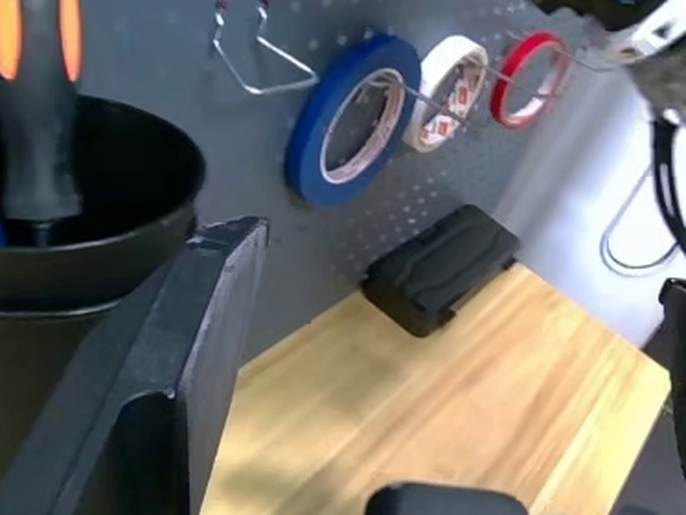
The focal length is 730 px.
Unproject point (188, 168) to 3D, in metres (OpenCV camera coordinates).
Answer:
(-0.046, -0.027, 0.225)

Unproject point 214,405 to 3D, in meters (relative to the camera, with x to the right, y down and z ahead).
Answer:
(-0.016, 0.019, 0.097)

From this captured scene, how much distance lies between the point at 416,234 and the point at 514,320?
12.7 centimetres

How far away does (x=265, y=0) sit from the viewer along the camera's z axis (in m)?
0.34

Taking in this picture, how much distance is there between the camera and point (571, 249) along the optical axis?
108.1cm

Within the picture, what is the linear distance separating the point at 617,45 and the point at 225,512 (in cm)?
36.6

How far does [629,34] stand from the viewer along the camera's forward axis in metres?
0.28

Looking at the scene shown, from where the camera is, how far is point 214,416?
0.321ft

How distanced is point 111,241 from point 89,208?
0.207ft

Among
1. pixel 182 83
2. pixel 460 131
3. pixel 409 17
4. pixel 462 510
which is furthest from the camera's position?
pixel 460 131

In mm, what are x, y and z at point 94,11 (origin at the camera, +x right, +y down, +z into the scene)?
(-88, -88, 267)

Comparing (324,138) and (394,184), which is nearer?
(324,138)

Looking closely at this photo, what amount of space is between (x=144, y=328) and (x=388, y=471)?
1.507ft

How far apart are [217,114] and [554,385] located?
41.0cm

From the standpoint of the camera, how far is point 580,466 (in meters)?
0.56

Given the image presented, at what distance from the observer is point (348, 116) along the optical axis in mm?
447

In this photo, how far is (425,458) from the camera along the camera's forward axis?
0.53 m

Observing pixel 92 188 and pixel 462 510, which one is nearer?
pixel 462 510

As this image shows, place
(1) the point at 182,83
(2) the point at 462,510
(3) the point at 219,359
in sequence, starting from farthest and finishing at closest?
(1) the point at 182,83, (3) the point at 219,359, (2) the point at 462,510

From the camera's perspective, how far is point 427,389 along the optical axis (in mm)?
592

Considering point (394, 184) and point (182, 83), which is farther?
point (394, 184)

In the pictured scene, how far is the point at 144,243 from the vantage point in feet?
0.61

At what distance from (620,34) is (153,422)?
26.9cm
